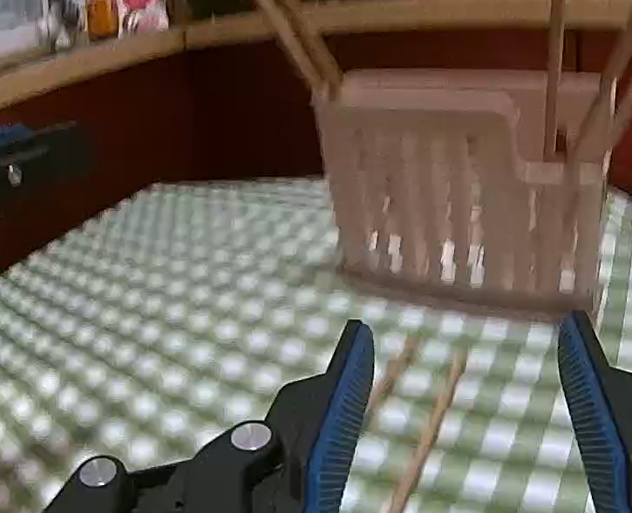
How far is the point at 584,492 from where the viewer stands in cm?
20.2

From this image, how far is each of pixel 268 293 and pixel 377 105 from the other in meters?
0.176

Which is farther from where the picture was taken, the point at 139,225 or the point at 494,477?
the point at 139,225

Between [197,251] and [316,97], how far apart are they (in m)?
0.222

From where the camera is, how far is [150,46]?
883mm

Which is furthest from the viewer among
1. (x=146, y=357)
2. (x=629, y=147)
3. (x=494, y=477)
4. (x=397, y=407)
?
(x=629, y=147)

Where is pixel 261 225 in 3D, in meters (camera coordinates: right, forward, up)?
(-0.053, 0.523, 0.030)

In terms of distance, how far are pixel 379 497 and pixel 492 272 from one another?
0.507 feet

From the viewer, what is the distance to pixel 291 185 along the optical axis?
63.2 cm

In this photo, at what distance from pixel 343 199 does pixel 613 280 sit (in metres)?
0.198

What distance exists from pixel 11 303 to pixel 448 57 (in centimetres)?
60.0

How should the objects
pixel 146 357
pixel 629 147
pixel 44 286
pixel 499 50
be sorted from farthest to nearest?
pixel 499 50 > pixel 629 147 > pixel 44 286 > pixel 146 357

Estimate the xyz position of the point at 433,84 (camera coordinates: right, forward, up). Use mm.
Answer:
(75, 334, 113)

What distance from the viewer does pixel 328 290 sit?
400 mm

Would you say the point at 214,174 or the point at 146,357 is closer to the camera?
the point at 146,357

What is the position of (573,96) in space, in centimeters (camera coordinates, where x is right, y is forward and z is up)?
(14.9, 27.9, 9.5)

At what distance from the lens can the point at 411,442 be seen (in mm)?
256

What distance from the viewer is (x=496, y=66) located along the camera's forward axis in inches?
24.49

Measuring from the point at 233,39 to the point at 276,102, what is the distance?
0.138 meters

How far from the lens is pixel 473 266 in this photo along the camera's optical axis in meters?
0.318

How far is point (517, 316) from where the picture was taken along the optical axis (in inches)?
12.53

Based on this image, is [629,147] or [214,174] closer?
[629,147]

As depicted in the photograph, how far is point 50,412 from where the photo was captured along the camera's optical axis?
0.319 m
